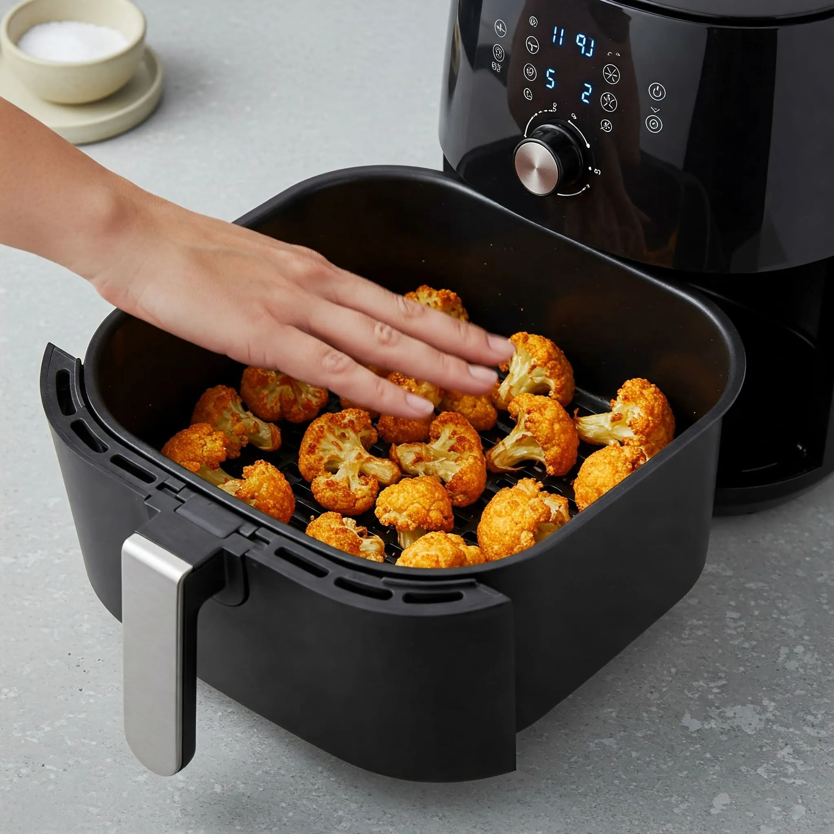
what is distance between the roasted cauliflower piece at (x=343, y=462) and the stainless steel basket handle at (x=162, y=651) Looks like 18.9 cm.
Would the black dial make it through a 8 cm-wide passage? yes
Before I pick it up, is the stainless steel basket handle wider than 4 cm? no
Check whether the width of the roasted cauliflower piece at (x=343, y=462) is under 2.6 cm. no
